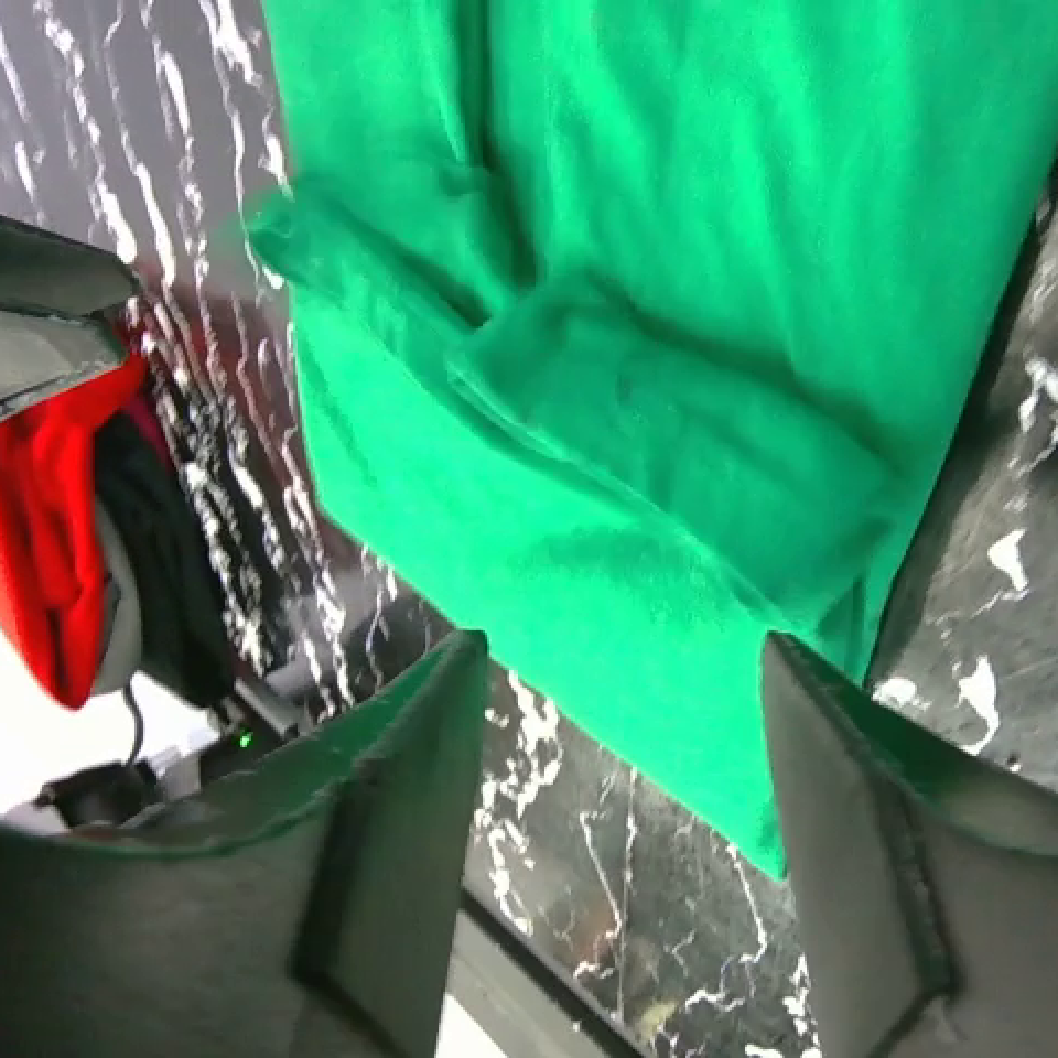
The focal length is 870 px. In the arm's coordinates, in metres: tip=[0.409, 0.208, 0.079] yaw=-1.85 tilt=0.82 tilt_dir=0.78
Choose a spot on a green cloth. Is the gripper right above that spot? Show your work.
Green cloth: pixel (646, 270)
Spot straight below the gripper: (748, 569)
Offset right in the image ≈ -0.047 m
Offset up in the image ≈ 0.049 m
Image right, in the arm's axes = (cos(yaw), sin(yaw)) = (cos(-1.85), sin(-1.85)) = (-0.276, -0.961)
Image up, in the arm's axes = (-sin(yaw), cos(yaw)) = (0.961, -0.276)
Move = offset right × image right + offset up × image up = -0.047 × (-0.276, -0.961) + 0.049 × (0.961, -0.276) = (0.060, 0.032) m
New position = tip + move = (0.409, 0.208) + (0.060, 0.032) = (0.469, 0.240) m
Length of the move = √(0.060² + 0.032²) = 0.068 m
Lined up (within 0.02 m)? 0.068 ≥ 0.02, so no
